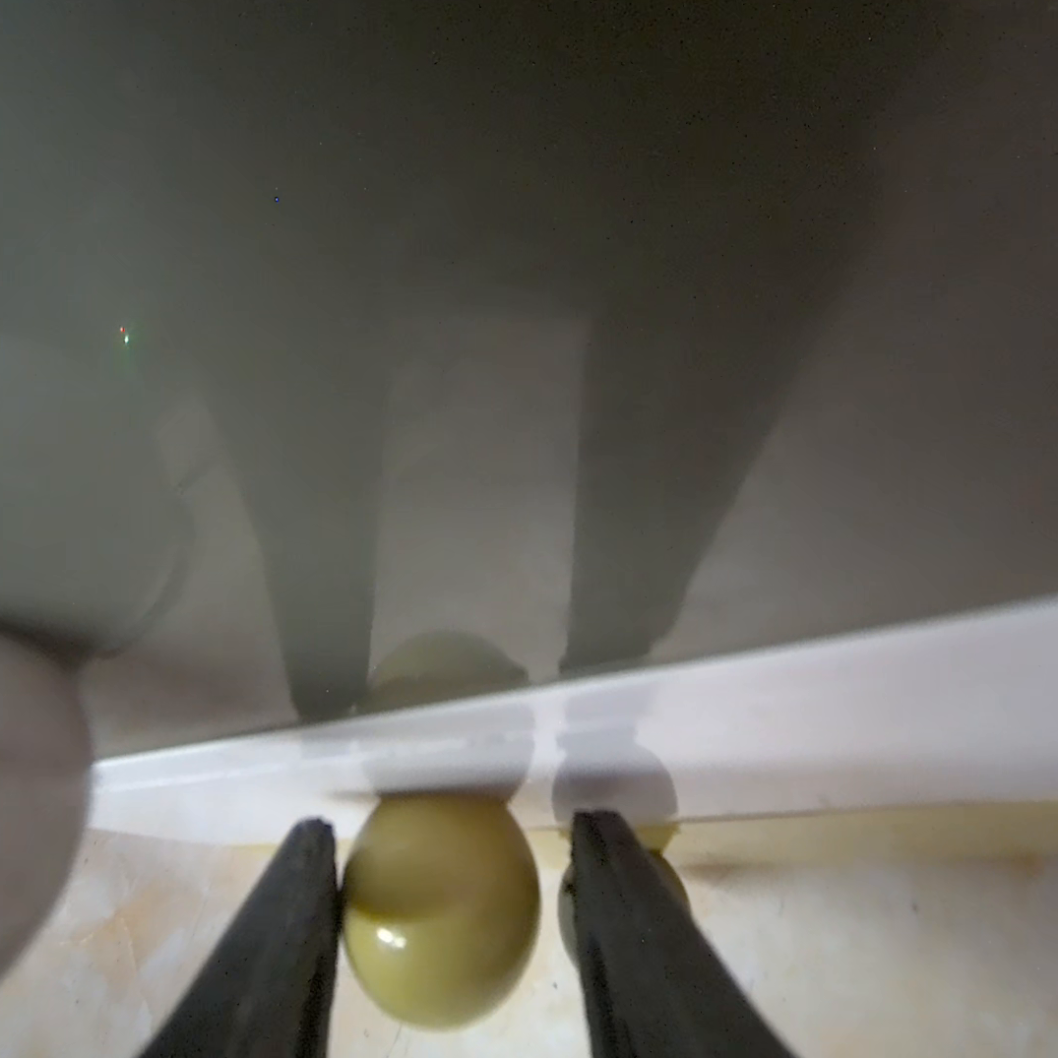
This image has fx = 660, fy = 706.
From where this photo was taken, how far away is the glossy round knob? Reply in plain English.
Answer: I'd estimate 8 cm.
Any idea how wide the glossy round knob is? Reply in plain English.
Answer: I'd estimate 3 cm.
